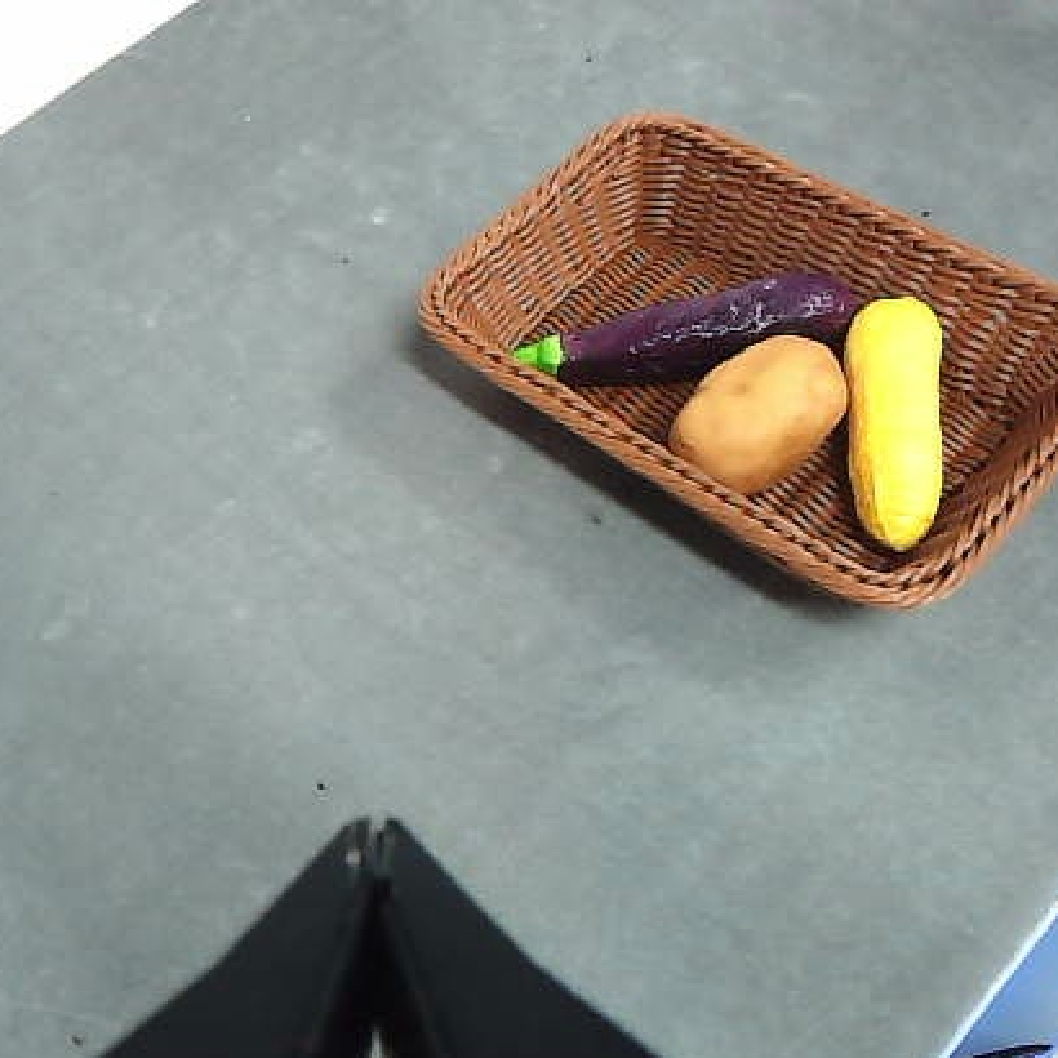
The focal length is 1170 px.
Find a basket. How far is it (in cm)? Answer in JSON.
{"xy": [667, 207], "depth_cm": 65.4}
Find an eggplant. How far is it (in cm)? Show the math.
Location: (677, 336)
Opposite edges: (538, 366), (859, 299)
Size in pixels = √((859 - 538)² + (366 - 299)²) = 328 px
True size ≈ 15.4 cm
Depth = focal length × true size / size in pixels = 1170 × 15.4 / 328 = 54.9 cm
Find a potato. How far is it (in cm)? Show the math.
Location: (762, 411)
Opposite edges: (703, 470), (827, 346)
Size in pixels = √((827 - 703)² + (470 - 346)²) = 175 px
True size ≈ 7.8 cm
Depth = focal length × true size / size in pixels = 1170 × 7.8 / 175 = 52.1 cm
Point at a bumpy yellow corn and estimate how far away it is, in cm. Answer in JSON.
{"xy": [896, 336], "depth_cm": 53.1}
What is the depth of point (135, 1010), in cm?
49.3
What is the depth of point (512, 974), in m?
0.09
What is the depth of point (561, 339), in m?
0.59
